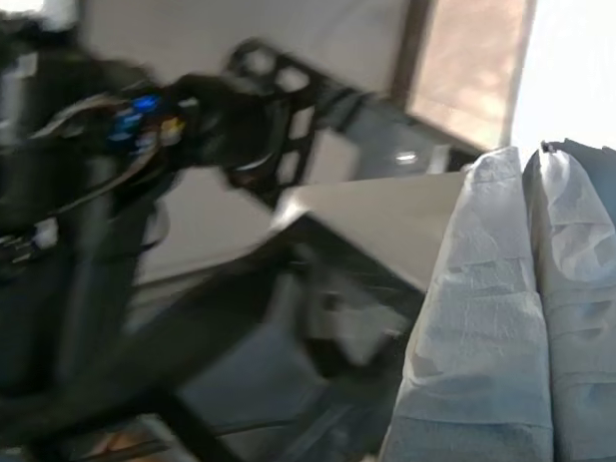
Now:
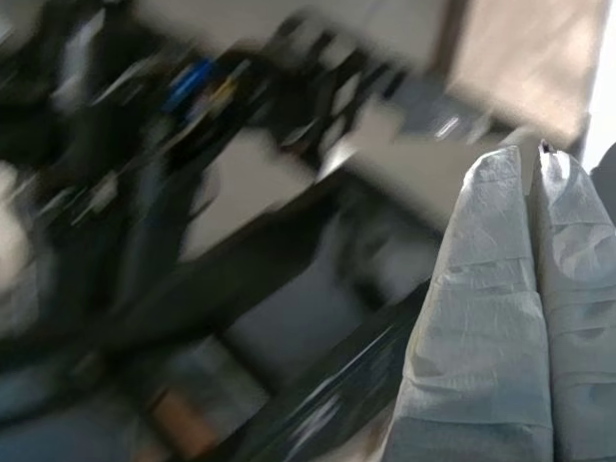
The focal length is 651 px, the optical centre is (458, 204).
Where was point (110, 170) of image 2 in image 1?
[50, 214]
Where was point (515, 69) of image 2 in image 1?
[474, 88]
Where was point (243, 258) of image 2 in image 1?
[191, 323]
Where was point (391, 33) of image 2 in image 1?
[348, 55]
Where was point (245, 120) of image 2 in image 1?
[196, 152]
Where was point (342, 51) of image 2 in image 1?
[300, 74]
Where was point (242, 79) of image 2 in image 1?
[190, 115]
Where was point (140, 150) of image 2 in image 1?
[83, 192]
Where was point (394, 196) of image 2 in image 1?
[351, 250]
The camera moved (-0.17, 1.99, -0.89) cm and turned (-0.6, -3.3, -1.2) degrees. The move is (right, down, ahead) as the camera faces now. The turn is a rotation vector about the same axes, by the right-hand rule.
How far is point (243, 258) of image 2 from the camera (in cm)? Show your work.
Match in image 1: (191, 323)
Lens distortion: small
With the camera's turn undone = (191, 323) rotated by (0.6, 3.3, 1.2) degrees = (232, 308)
Parallax in y = 308 - 258 = 50 px
Pixels from centre = 308 - 204 = 104 px
Depth = (focal length · move down - pixels from centre · move ahead) / parallax = (651 · 1.99 - 104 · (-0.89)) / 50 = (1295.49 - (-92.56)) / 50 = 1388.05 / 50 = 27.8 cm
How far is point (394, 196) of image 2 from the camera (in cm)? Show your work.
Match in image 1: (351, 250)
Lens distortion: small
With the camera's turn undone = (351, 250) rotated by (0.6, 3.3, 1.2) degrees = (388, 241)
Parallax in y = 241 - 196 = 45 px
Pixels from centre = 241 - 204 = 37 px
Depth = (focal length · move down - pixels from centre · move ahead) / parallax = (651 · 1.99 - 37 · (-0.89)) / 45 = (1295.49 - (-32.93)) / 45 = 1328.42 / 45 = 29.5 cm
